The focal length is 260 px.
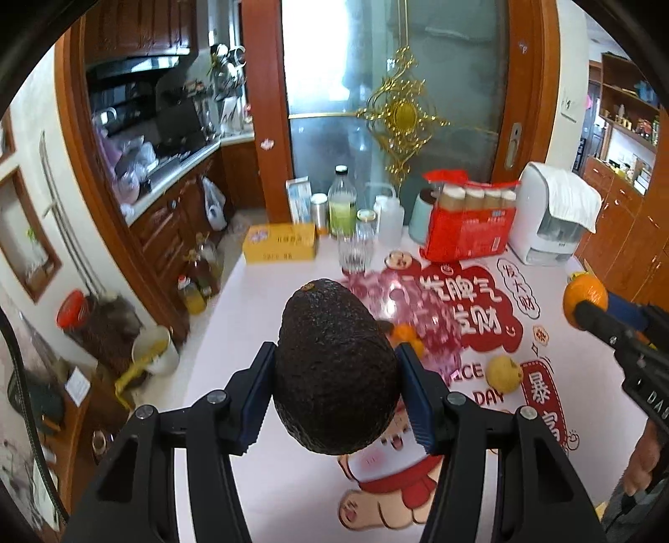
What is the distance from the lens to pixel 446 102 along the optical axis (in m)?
0.51

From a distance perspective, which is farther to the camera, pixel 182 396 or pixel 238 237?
pixel 238 237

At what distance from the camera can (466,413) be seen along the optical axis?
6.6cm

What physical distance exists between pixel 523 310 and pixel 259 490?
66.2 centimetres

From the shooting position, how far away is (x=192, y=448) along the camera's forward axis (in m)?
0.05

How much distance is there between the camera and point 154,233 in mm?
1126

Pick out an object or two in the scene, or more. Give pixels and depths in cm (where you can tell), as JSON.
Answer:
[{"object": "yellow box", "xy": [279, 242], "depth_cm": 62.0}, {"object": "orange", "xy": [584, 297]}, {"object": "white appliance", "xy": [552, 213]}, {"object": "printed tablecloth", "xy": [594, 376]}, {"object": "drinking glass", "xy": [356, 251]}, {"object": "yellow fruit", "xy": [504, 373], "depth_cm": 34.7}]

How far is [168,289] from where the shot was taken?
1.25m

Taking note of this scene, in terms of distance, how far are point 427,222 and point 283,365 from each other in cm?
61.9

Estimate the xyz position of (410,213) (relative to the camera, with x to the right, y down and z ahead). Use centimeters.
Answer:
(23.5, -21.4, 74.2)

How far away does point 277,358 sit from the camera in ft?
0.34

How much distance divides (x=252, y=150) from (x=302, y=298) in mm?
2104

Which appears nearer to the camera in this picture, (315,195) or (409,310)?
(409,310)

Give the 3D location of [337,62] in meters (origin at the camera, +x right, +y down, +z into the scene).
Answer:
(0.010, -0.549, 0.461)

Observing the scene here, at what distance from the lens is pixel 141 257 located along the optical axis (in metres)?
0.95

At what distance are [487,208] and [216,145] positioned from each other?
6.479 feet

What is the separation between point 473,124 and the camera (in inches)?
21.26

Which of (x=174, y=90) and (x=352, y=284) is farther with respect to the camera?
(x=174, y=90)
